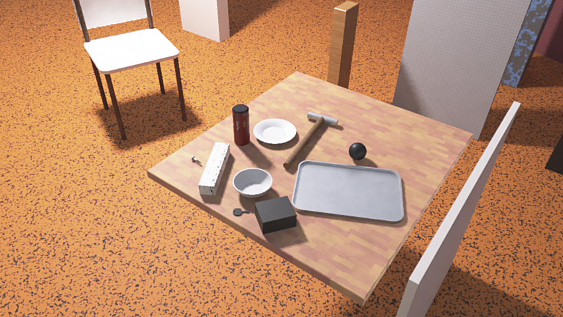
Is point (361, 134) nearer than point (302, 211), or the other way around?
point (302, 211)

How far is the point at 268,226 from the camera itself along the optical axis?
3.686 ft

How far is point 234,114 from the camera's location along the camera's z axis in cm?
135.6

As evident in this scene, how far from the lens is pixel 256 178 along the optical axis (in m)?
1.290

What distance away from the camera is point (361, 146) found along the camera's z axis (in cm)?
135.1

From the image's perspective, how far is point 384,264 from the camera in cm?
106.9

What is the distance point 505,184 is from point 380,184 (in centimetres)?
135.5

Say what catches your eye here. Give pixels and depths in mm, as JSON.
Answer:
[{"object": "ball", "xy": [357, 151], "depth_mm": 1345}, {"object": "hammer", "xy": [309, 136], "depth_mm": 1437}, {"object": "box", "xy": [275, 215], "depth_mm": 1130}, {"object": "tray", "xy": [349, 191], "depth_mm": 1264}]

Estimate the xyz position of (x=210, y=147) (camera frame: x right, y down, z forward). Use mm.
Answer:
(-233, -36, 1420)

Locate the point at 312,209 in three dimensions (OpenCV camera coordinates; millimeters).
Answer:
(85, 141, 1207)

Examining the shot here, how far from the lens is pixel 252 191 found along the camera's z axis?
4.125 ft

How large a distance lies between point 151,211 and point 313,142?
1.035 metres

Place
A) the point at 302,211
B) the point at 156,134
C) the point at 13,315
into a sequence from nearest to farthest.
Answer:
the point at 302,211 < the point at 13,315 < the point at 156,134

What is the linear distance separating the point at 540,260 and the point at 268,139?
137.3 cm

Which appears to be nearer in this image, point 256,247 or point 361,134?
point 361,134

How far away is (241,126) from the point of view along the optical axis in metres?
1.376

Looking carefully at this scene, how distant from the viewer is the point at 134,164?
237.8 centimetres

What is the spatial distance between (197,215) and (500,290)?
4.504 ft
